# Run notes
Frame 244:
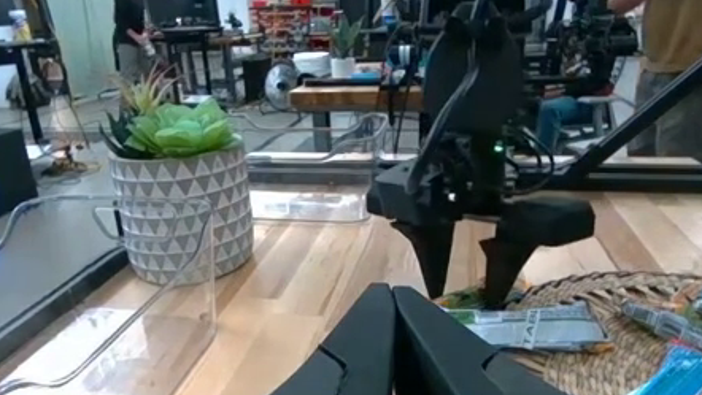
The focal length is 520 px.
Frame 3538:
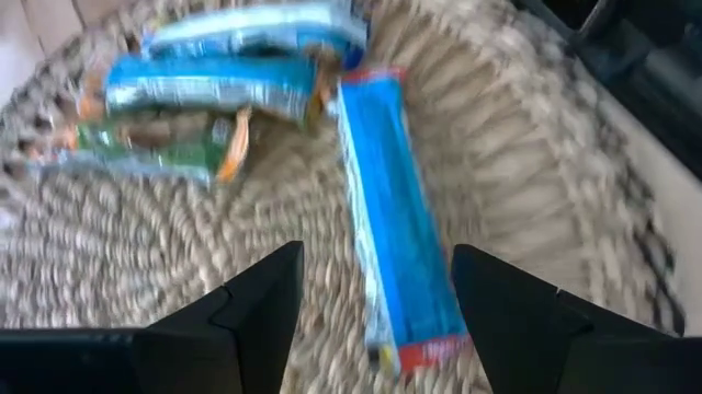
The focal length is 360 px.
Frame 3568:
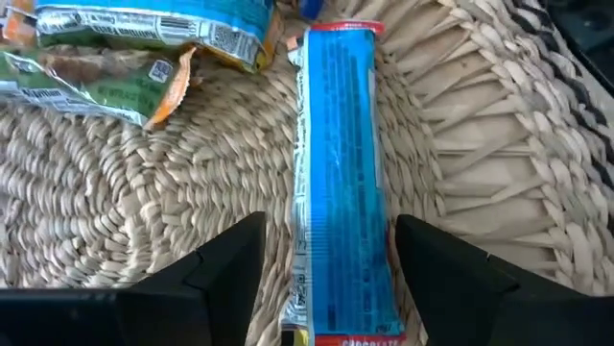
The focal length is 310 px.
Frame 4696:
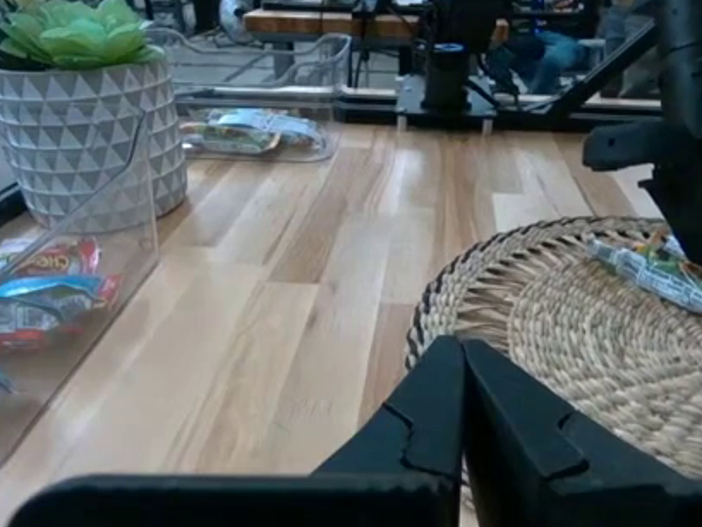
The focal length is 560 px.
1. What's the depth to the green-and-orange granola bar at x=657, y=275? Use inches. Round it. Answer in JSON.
{"result_in": 14}
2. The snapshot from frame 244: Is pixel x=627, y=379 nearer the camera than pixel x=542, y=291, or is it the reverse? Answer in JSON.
{"result": "pixel x=627, y=379"}
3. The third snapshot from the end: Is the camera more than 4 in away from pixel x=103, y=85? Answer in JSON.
{"result": true}
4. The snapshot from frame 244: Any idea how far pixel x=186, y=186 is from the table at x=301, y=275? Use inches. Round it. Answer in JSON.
{"result_in": 6}
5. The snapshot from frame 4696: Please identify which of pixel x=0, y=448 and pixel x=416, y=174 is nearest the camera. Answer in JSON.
{"result": "pixel x=0, y=448"}
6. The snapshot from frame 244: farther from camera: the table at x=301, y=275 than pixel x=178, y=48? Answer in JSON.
{"result": false}
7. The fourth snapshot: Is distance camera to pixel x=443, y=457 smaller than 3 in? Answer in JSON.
{"result": true}
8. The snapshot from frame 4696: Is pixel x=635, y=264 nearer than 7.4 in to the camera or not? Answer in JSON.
{"result": false}
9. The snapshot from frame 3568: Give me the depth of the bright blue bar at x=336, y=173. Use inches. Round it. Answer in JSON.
{"result_in": 4}
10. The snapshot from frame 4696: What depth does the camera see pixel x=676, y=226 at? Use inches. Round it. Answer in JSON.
{"result_in": 14}
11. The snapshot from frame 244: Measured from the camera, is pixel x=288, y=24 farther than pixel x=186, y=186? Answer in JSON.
{"result": true}
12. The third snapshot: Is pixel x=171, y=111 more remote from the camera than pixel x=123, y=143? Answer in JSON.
{"result": false}
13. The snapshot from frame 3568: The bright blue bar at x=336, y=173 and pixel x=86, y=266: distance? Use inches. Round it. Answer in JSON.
{"result_in": 5}
